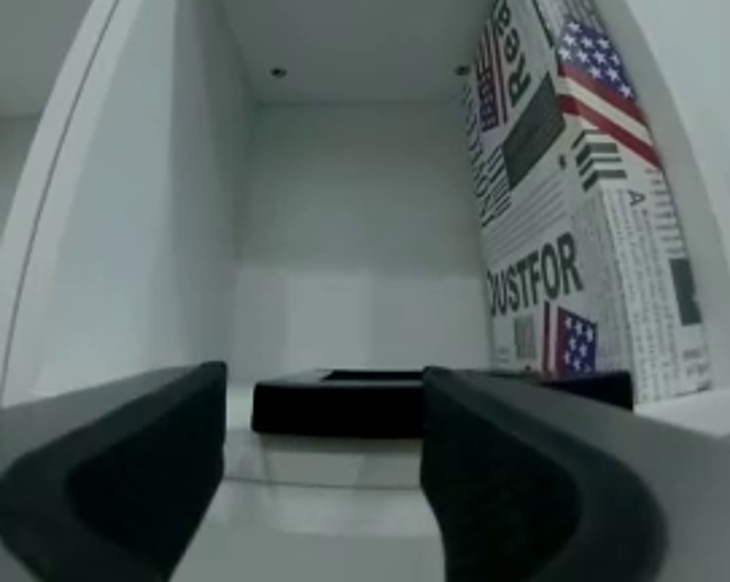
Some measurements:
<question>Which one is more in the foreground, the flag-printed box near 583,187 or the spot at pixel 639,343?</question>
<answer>The spot at pixel 639,343</answer>
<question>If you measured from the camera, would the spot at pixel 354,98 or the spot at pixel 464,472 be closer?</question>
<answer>The spot at pixel 464,472</answer>
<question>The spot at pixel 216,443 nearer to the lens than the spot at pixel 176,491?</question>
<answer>No</answer>
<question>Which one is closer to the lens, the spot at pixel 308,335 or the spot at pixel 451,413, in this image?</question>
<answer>The spot at pixel 451,413</answer>
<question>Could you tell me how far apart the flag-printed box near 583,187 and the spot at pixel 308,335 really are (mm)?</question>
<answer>253 mm</answer>
